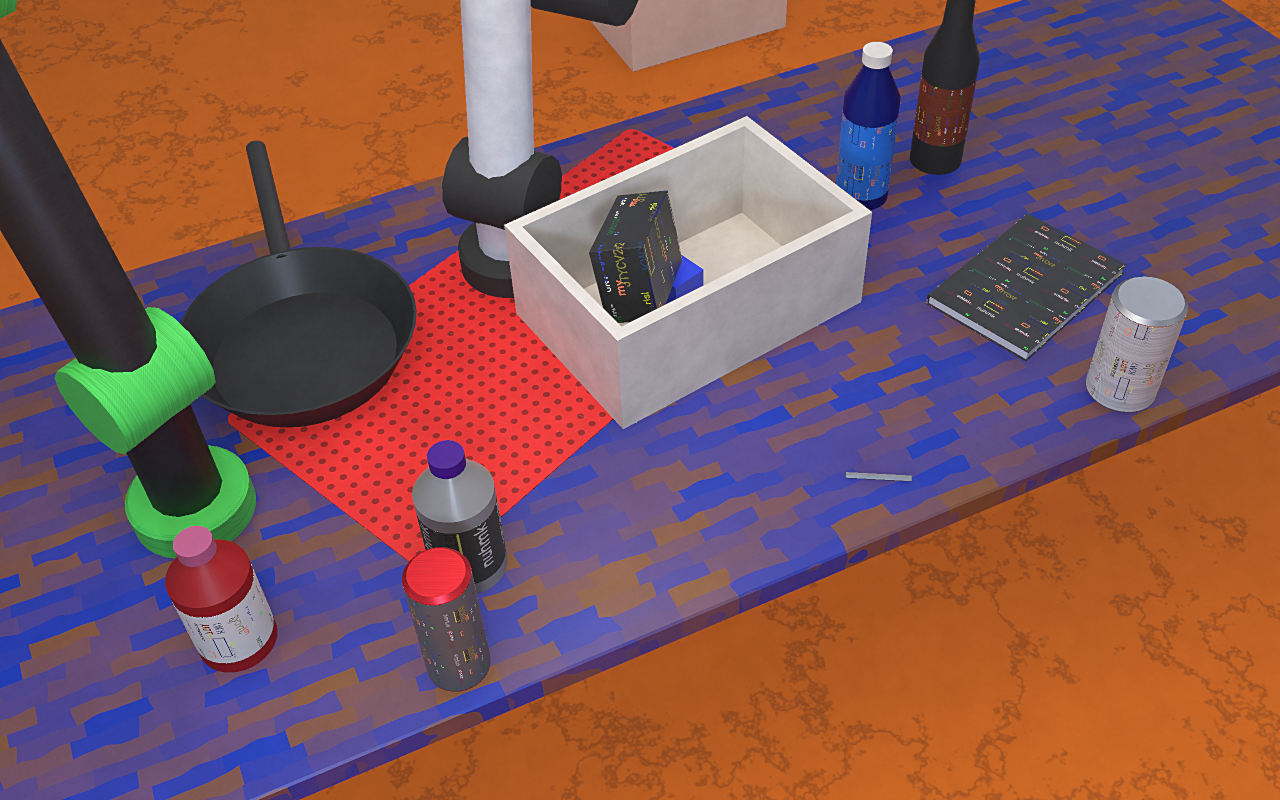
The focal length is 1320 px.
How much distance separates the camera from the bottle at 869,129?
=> 140 centimeters
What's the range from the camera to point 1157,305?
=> 119 centimeters
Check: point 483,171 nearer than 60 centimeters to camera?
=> no
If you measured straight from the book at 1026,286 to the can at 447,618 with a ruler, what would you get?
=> 72 centimeters
